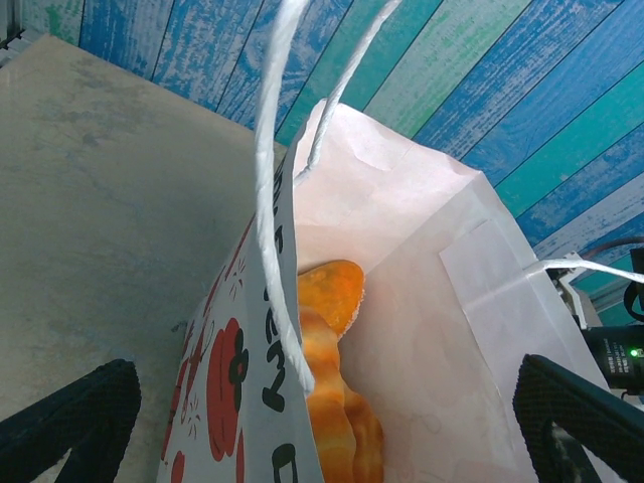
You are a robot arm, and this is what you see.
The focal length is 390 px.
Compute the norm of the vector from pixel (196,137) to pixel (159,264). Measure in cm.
20.6 cm
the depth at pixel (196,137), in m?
0.517 m
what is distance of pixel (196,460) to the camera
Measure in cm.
17.8 cm
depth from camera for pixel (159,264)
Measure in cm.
38.8 cm
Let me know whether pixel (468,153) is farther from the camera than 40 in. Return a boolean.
false
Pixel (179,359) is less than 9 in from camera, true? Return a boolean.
false
